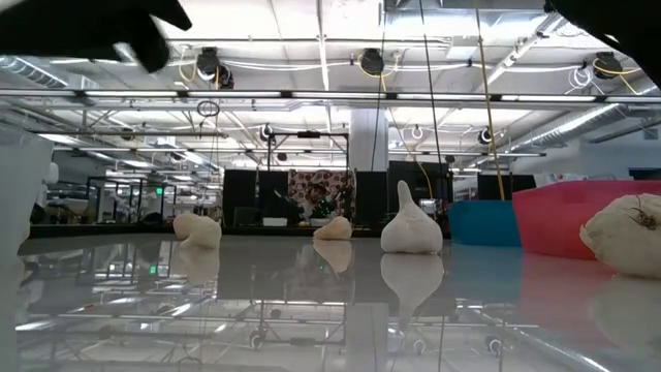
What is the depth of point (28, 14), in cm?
19.6
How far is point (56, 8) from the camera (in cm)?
20.1
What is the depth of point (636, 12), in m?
0.298
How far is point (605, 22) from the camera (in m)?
0.316
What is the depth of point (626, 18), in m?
0.305
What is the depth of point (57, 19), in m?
0.200
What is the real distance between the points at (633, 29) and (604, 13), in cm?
3.2
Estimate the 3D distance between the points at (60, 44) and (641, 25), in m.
0.459
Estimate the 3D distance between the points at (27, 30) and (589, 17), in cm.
44.2
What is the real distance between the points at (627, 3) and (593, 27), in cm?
3.2
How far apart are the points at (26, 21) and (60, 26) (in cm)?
1.7
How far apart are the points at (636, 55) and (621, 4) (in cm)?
6.4
